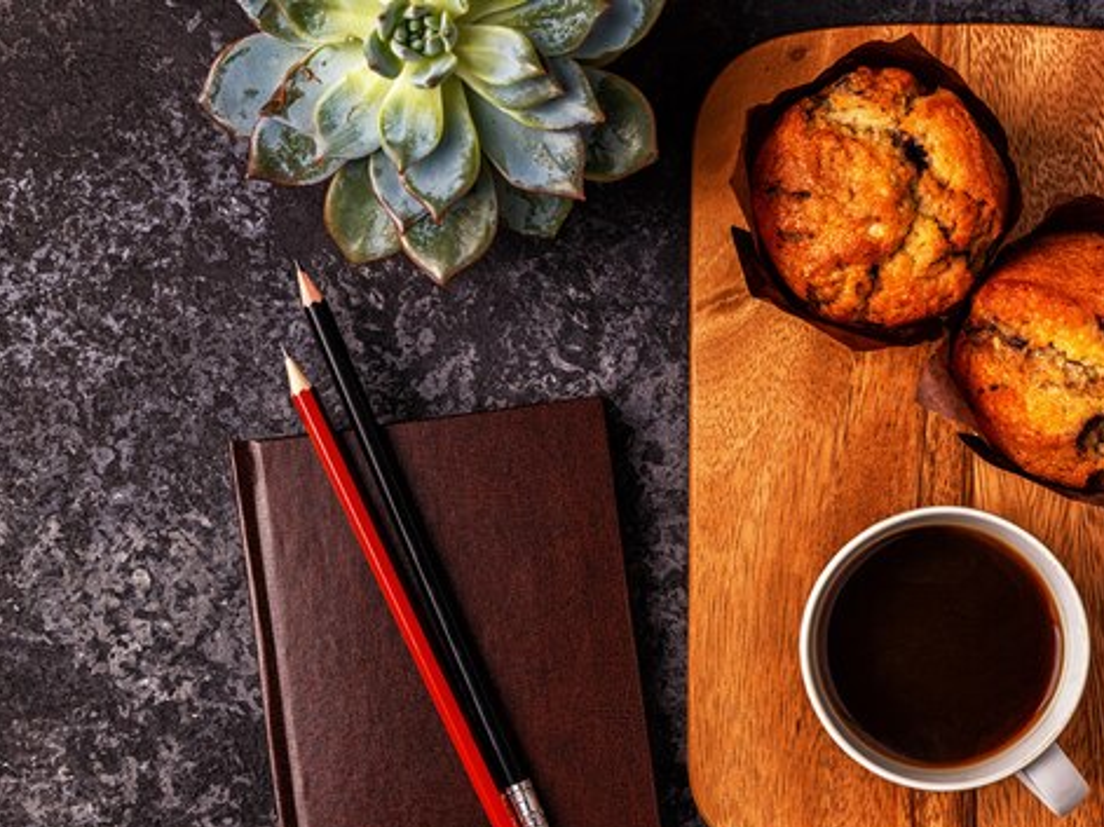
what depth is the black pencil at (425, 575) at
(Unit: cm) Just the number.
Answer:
67.6
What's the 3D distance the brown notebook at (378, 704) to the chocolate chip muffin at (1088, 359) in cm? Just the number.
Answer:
23.1
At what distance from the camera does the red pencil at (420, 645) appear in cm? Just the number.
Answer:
67.5
